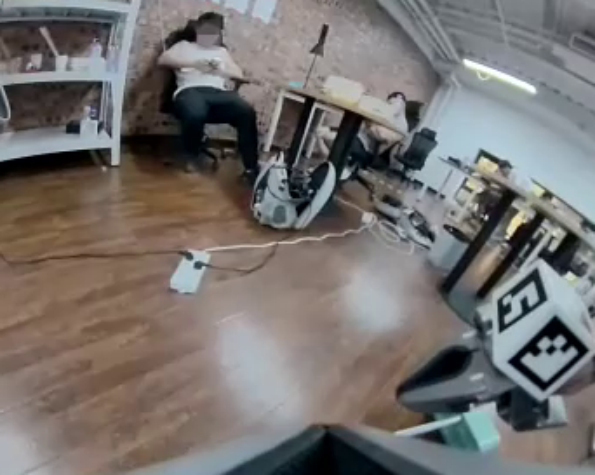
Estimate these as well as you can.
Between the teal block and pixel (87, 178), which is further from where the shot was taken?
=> Of pixel (87, 178) and the teal block, the camera is farther from pixel (87, 178).
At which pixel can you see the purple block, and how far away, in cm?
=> The camera can't see the purple block from here.
